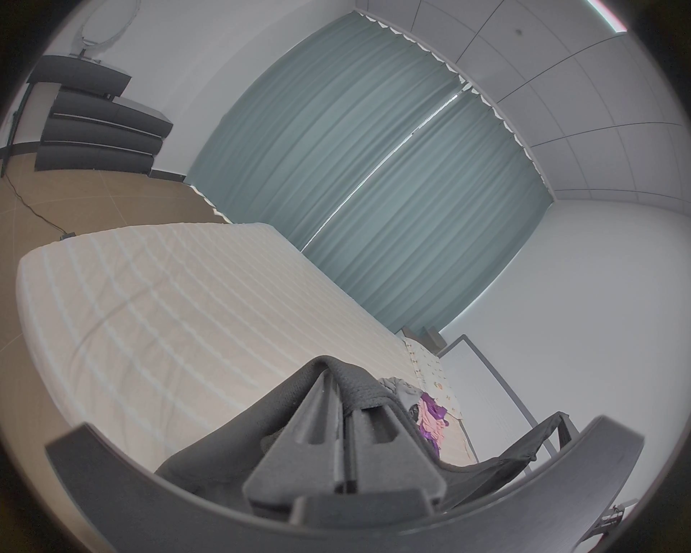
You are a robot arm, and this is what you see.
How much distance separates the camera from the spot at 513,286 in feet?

4.7 feet

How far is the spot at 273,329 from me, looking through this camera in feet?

2.0 feet

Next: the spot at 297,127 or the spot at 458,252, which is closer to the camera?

the spot at 297,127

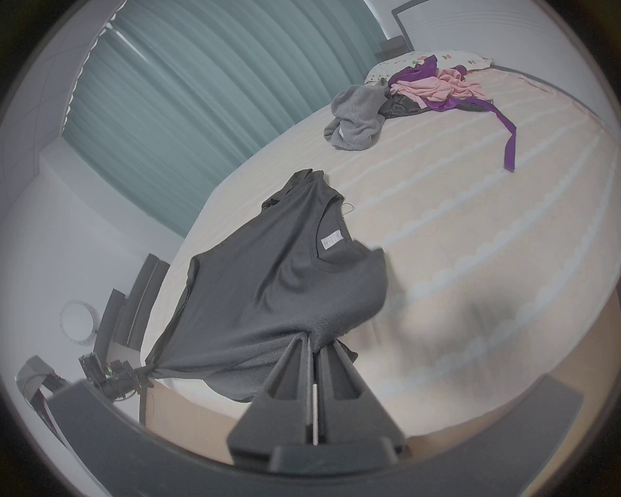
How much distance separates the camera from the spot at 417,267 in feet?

0.5 feet

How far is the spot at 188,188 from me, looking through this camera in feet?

5.3 feet

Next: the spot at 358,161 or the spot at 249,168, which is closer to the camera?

the spot at 358,161

